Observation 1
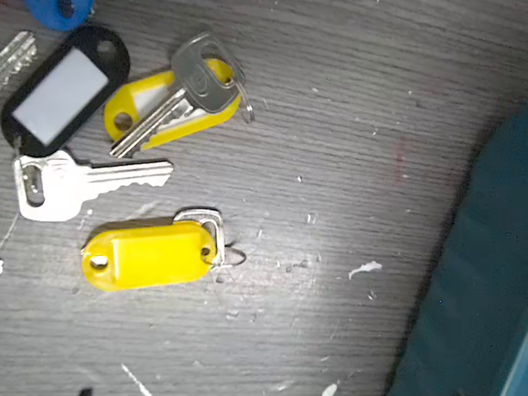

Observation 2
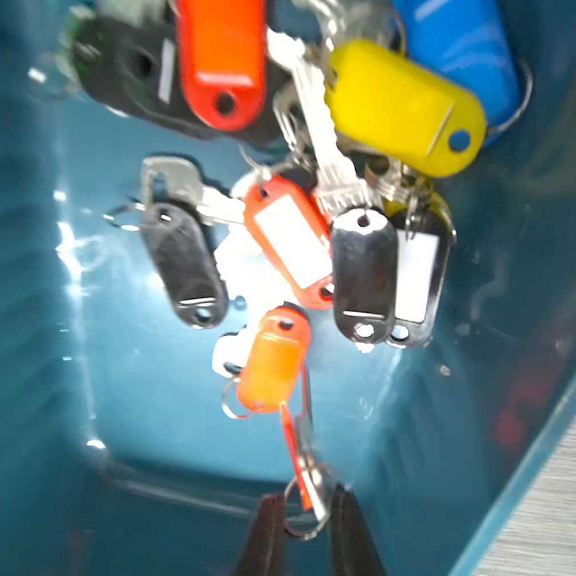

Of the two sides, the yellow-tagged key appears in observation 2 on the right.
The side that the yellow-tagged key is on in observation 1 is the left.
